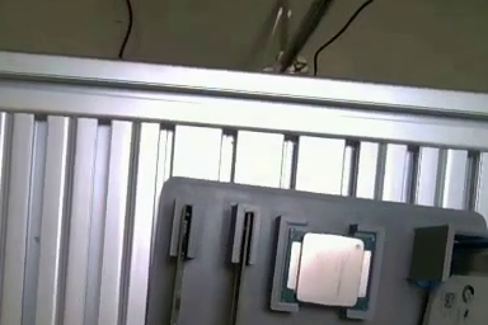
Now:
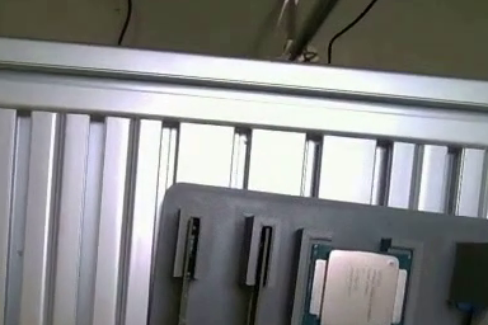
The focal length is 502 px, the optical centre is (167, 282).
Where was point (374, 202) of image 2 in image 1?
[344, 192]
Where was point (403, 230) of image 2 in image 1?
[368, 217]
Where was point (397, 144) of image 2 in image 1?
[363, 143]
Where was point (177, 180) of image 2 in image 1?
[173, 174]
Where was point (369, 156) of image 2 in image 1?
[339, 154]
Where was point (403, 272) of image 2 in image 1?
[368, 252]
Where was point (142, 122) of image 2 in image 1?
[143, 125]
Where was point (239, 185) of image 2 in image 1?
[227, 179]
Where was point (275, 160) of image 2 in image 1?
[257, 156]
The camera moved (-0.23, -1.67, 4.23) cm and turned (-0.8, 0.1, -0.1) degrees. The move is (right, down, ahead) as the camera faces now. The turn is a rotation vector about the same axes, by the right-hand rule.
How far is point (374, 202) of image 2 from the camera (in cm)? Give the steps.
Same point in image 1: (344, 192)
Lens distortion: small
With the camera's turn undone = (344, 192) rotated by (0.8, -0.1, 0.1) degrees = (344, 185)
Parallax in x = 344 - 374 = -30 px
Pixels from centre = 344 - 167 = 177 px
Depth = (focal length * move right - pixels from centre * move ahead) / parallax = (502 * (-0.23) - 177 * 4.23) / (-30) = (-115.46 - 748.71) / (-30) = -864.17 / (-30) = 28.8 cm
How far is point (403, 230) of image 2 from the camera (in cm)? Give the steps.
Same point in image 1: (368, 217)
Lens distortion: small
With the camera's turn undone = (368, 217) rotated by (0.8, -0.1, 0.1) degrees = (367, 210)
Parallax in x = 367 - 403 = -36 px
Pixels from centre = 367 - 167 = 200 px
Depth = (focal length * move right - pixels from centre * move ahead) / parallax = (502 * (-0.23) - 200 * 4.23) / (-36) = (-115.46 - 846) / (-36) = -961.46 / (-36) = 26.7 cm
